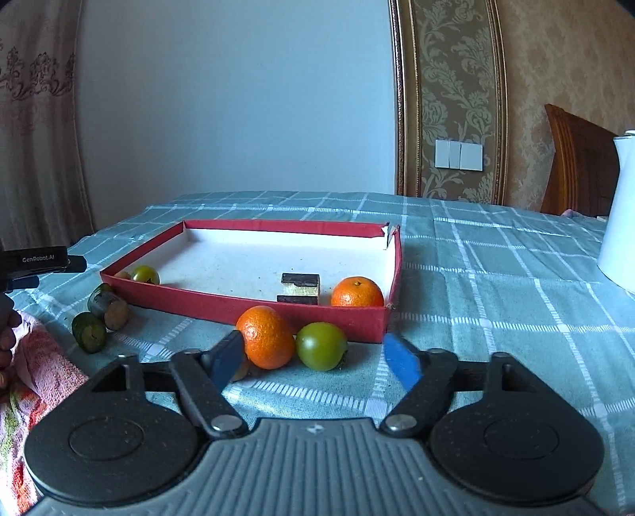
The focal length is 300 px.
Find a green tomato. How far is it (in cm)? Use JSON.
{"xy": [146, 274], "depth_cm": 28.2}
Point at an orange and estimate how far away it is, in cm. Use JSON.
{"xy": [357, 292], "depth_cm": 23.2}
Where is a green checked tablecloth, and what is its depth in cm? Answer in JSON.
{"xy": [496, 286], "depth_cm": 28.8}
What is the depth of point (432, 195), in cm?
87.8
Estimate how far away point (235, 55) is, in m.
0.78
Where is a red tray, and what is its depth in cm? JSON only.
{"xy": [218, 308], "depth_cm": 24.2}
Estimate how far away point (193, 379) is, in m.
0.07
